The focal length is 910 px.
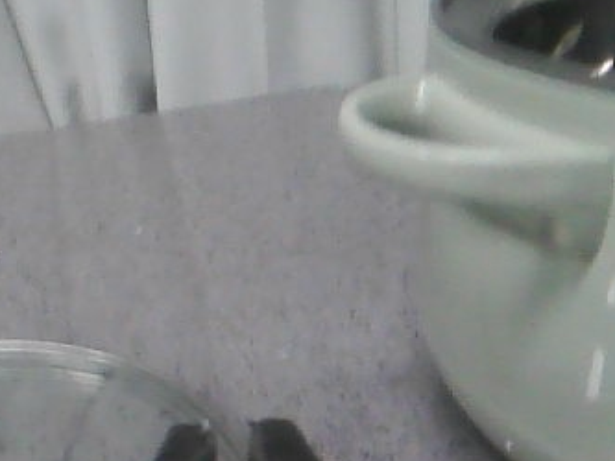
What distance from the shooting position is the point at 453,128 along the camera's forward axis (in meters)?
0.234

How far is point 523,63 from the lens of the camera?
0.215 m

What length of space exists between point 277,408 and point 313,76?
0.389m

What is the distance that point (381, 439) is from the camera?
0.303 m

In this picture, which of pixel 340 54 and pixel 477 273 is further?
pixel 340 54

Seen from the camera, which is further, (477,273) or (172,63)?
(172,63)

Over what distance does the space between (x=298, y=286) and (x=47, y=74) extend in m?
0.319

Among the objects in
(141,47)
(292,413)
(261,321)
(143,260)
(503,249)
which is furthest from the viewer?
(141,47)

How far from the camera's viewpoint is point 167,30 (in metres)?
0.627

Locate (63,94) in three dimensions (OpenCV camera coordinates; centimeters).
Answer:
(-17.3, -9.7, 64.0)

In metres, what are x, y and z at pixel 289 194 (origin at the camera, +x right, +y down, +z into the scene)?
(-0.010, -0.020, 0.498)

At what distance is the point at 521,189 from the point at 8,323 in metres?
0.267

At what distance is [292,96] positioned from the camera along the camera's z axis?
2.156 ft

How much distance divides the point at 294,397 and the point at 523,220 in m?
0.140

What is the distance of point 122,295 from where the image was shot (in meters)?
0.407

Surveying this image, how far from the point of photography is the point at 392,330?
36.5 cm

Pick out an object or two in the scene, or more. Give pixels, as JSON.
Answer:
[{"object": "glass lid", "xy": [0, 456]}]

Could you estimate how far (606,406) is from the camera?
214 mm
